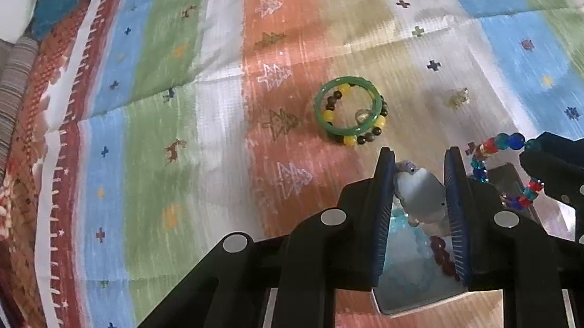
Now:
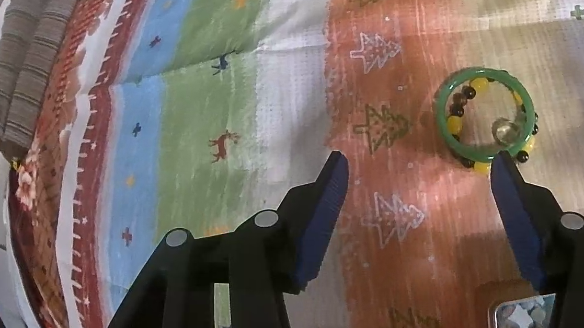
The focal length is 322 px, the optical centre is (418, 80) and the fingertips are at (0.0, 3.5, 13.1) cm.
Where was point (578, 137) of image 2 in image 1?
[421, 115]
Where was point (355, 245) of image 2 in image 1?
[267, 199]
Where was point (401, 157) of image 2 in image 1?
[294, 140]
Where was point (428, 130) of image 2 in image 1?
[311, 122]
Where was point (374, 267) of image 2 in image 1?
[281, 212]
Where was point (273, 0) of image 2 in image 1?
[203, 49]
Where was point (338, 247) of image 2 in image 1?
[255, 200]
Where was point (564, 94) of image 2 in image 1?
[408, 88]
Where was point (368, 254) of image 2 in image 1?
[276, 203]
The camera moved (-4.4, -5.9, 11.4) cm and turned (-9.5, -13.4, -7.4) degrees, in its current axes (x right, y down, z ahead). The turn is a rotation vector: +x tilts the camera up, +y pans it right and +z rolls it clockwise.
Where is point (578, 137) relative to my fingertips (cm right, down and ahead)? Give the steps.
Match in image 1: (421, 115)
Lens distortion: too large to triangulate
Depth ≈ 23.1 cm
Right of the camera ≈ 12.7 cm
Down from the camera ≈ 4.5 cm
From the fingertips = (right, down, depth) - fingertips = (12.7, 4.5, 23.1) - (0.0, 3.5, 13.1) = (12.7, 1.0, 10.0) cm
Between the fingers? no
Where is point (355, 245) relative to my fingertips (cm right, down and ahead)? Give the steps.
Match in image 1: (267, 199)
Lens distortion: large, but it has little effect on this depth
Without the rotation = (267, 199) rotated by (9.5, 13.4, 7.4) degrees = (346, 121)
Disparity in y = 121 - 245 = -124 px
Pixels from centre = 121 - 80 = 41 px
Depth = (focal length * move down - pixels from centre * move ahead) / disparity = (322 * (-5.9) - 41 * 11.4) / (-124) = (-1899.8 - 467.4) / (-124) = -2367.2 / (-124) = 19.1 cm
Right of the camera ≈ -4.2 cm
Down from the camera ≈ 11.0 cm
From the fingertips = (right, down, depth) - fingertips = (-4.2, 11.0, 19.1) - (0.0, 3.5, 13.1) = (-4.2, 7.5, 6.0) cm
Between the fingers? no
